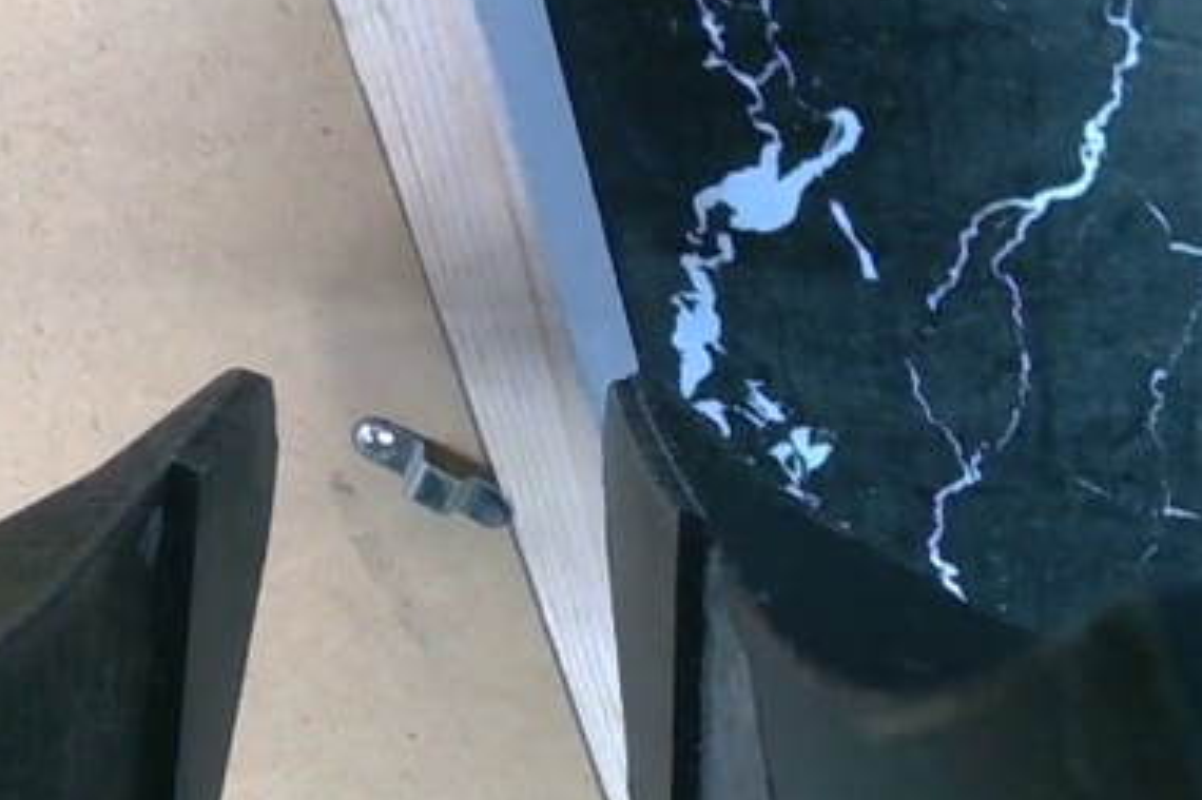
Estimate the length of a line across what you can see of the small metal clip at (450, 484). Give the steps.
Real span ≈ 2.5 cm
Endpoints: (351, 434), (512, 515)
Span in pixels = √((512 − 351)² + (515 − 434)²) = 180 px
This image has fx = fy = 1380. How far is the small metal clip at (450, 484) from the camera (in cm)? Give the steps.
Depth = focal length × real span ÷ span in pixels = 1380 × 2.5 ÷ 180 = 19.2 cm
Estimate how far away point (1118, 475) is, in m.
0.171
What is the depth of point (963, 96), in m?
0.149
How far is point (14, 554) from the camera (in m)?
0.092
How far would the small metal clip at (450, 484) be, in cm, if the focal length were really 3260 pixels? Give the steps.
Depth = focal length × real span ÷ span in pixels = 3260 × 2.5 ÷ 180 = 45.3 cm
